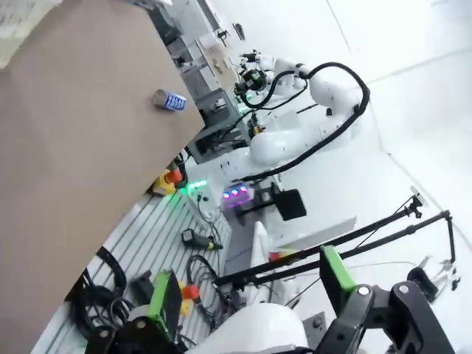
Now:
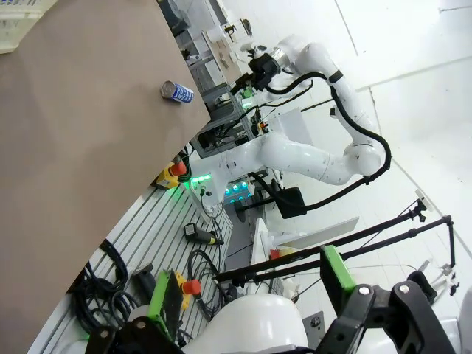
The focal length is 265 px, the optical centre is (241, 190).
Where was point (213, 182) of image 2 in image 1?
[210, 187]
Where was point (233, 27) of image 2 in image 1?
[225, 32]
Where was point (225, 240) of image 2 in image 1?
[224, 244]
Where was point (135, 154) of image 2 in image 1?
[129, 163]
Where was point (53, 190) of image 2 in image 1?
[49, 201]
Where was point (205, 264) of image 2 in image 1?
[204, 269]
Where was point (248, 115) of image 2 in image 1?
[245, 119]
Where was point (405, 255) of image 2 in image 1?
[404, 252]
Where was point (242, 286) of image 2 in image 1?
[242, 289]
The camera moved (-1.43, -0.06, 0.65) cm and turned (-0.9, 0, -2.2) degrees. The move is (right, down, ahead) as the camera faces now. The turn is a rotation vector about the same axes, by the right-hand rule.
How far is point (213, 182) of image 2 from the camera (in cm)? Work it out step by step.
Same point in image 1: (210, 187)
Lens distortion: small
Without the rotation = (210, 187) rotated by (0.9, 0, 2.2) degrees = (210, 182)
Shift in x = 210 - 213 = -3 px, too small to triangulate
Depth ≈ 101.6 cm
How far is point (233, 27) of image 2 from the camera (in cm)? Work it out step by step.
Same point in image 1: (225, 32)
Lens distortion: too large to triangulate
Depth ≈ 239.5 cm
